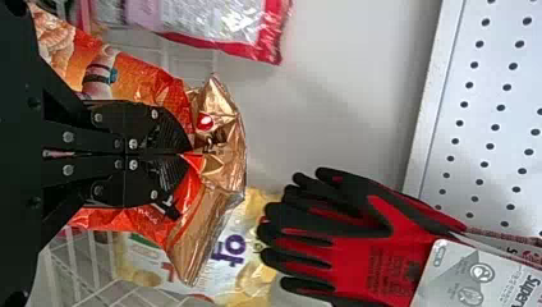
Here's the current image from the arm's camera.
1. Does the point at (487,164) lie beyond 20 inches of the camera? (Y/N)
N
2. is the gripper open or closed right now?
closed on a bag
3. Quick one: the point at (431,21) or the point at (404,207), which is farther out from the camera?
point at (431,21)
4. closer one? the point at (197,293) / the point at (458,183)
point at (458,183)
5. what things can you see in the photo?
snack bags, gloves, wire rack, pegboard, gripper
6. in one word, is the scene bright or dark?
bright
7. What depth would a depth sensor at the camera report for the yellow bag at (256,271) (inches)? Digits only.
13.9
